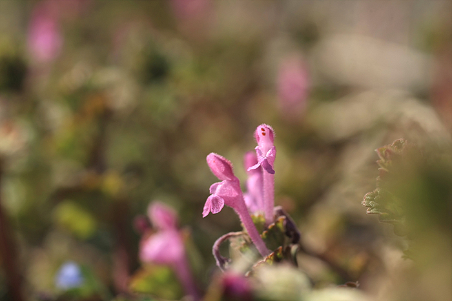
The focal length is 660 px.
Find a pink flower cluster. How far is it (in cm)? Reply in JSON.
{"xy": [254, 185], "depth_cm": 9.9}
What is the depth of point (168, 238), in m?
0.114
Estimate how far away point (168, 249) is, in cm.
11.3
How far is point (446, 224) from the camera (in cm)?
6.7
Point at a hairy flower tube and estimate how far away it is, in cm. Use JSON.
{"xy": [230, 198], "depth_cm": 9.1}
